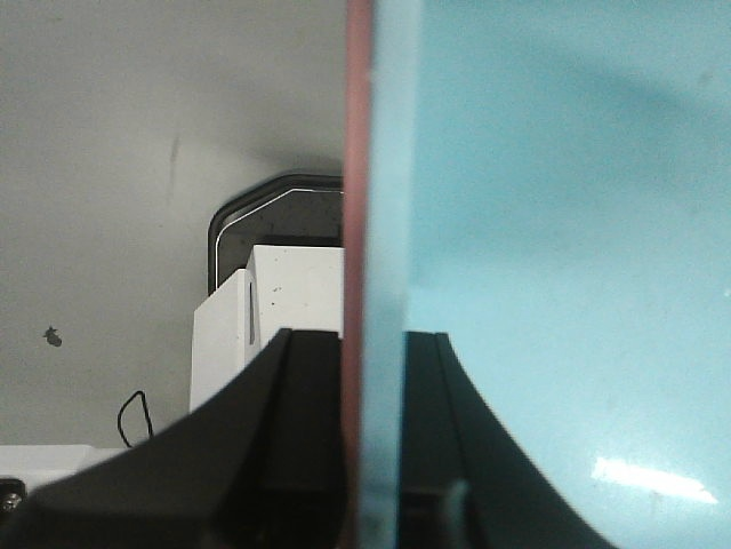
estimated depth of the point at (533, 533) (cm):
6.2
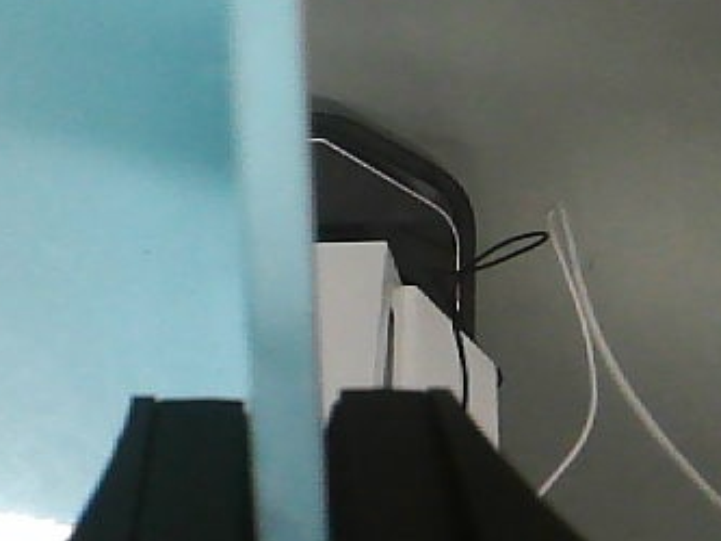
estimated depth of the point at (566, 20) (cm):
94.4
